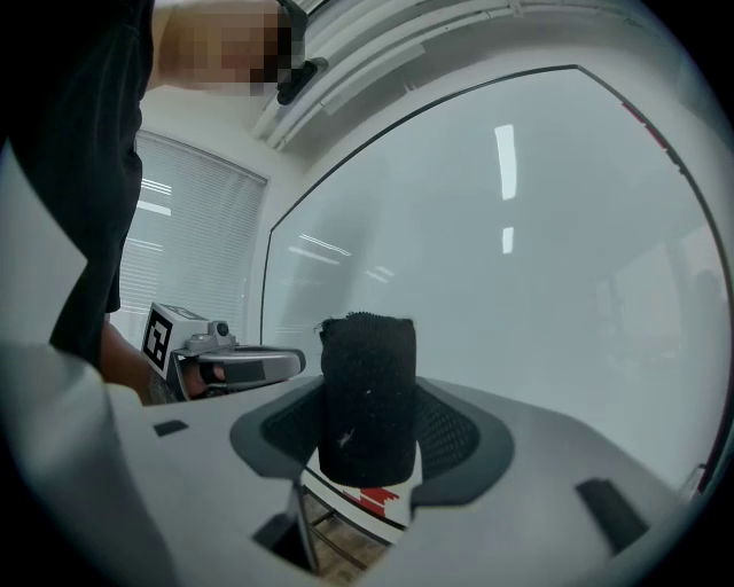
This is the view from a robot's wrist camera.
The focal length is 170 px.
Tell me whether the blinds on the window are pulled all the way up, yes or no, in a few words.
No, they are down
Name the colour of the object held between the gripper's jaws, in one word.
Black
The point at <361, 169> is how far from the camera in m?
about 0.390 m
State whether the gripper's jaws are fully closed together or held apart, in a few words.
Held apart
